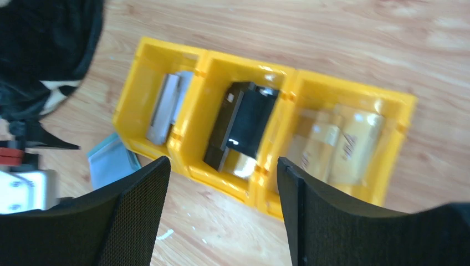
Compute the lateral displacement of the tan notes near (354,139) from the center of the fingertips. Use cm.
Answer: Right 15.9 cm
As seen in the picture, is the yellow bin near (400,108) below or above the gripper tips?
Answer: Above
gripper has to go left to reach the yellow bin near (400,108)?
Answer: No
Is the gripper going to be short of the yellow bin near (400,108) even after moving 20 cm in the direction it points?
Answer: No
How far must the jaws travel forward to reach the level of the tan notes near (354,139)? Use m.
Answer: 0.104 m
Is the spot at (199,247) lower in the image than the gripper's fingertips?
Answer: Yes
